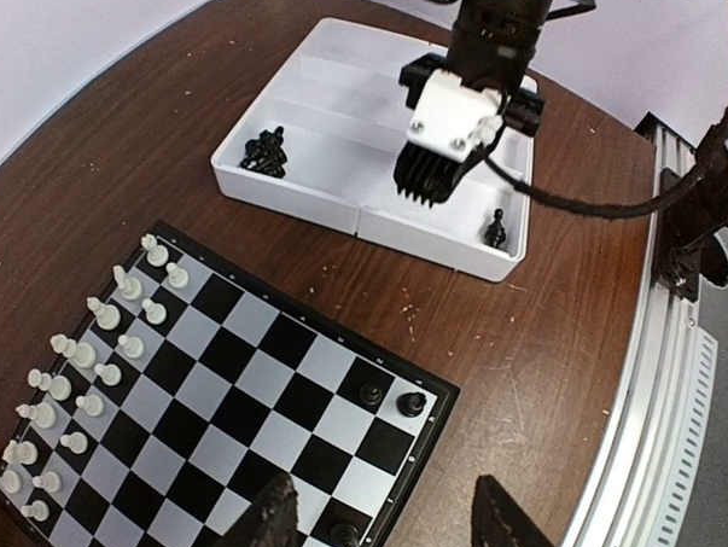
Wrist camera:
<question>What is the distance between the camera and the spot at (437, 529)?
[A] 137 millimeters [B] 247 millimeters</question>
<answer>[B]</answer>
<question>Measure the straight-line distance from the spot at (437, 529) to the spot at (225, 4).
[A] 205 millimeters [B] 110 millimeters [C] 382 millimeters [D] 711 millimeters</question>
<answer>[D]</answer>
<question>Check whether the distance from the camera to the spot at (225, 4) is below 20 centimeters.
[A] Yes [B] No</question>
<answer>[B]</answer>
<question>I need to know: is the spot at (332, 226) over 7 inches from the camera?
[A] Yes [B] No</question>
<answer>[A]</answer>
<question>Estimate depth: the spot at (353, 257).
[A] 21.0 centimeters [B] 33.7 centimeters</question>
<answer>[B]</answer>
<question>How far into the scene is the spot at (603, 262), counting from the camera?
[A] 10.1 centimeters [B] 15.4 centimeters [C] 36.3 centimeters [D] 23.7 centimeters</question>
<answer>[C]</answer>
